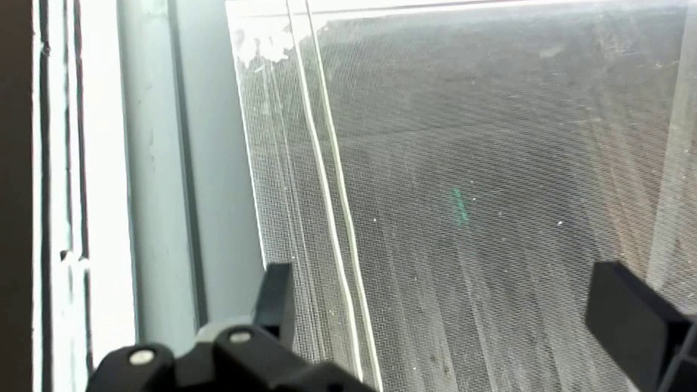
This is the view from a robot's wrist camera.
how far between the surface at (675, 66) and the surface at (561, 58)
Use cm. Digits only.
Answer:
9.2
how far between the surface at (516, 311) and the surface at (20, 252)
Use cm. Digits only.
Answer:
25.9
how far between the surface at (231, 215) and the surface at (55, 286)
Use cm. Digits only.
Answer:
10.1
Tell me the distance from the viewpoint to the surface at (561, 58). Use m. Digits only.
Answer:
0.383
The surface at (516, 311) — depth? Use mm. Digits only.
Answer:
328
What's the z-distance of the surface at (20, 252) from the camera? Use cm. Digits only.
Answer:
20.9
